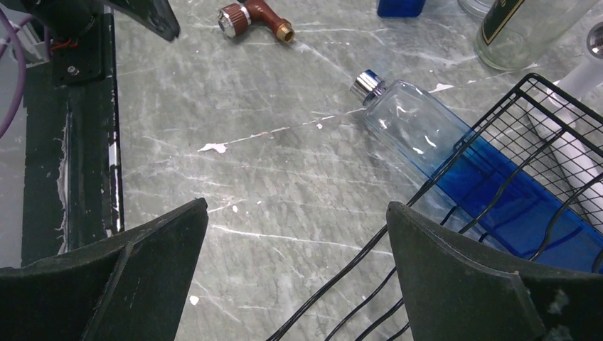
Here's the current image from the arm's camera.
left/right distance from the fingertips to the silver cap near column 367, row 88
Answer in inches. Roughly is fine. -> Right by 3 inches.
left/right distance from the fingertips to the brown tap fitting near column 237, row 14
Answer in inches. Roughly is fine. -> Left by 3 inches.
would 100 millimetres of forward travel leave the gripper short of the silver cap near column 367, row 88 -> Yes.
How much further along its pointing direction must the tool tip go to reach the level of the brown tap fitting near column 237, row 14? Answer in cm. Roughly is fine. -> Approximately 34 centimetres.
